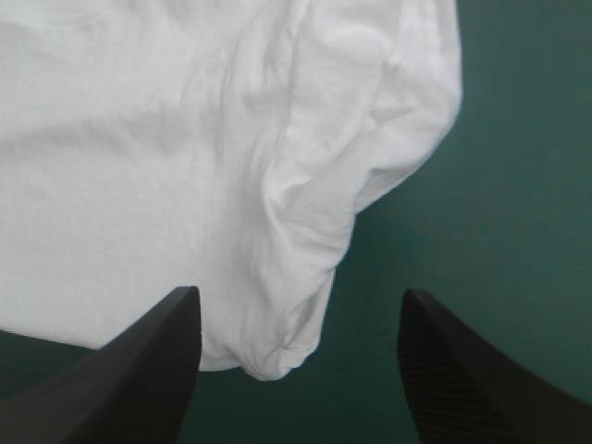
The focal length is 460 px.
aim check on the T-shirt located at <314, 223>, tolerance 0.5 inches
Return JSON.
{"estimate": false}
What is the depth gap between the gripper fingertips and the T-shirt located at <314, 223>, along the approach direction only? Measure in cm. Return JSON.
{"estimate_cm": 12}
